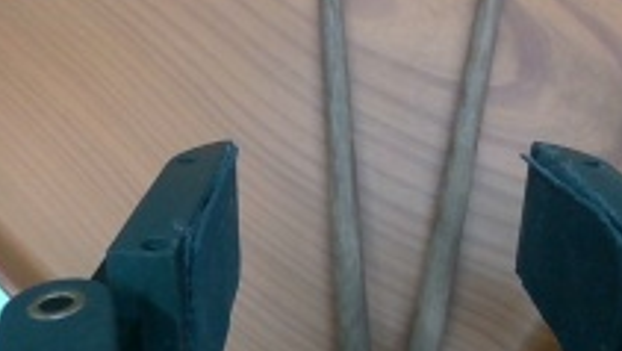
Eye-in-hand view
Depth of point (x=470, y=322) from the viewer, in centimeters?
Roughly 14 centimeters.
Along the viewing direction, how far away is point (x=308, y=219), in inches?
It's about 6 inches away.
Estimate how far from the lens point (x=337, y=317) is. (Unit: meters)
About 0.14 meters.
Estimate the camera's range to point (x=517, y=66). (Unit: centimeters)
Roughly 17 centimeters.
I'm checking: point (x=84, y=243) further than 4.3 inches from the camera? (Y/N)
Y.
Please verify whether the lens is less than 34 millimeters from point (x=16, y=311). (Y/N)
N.
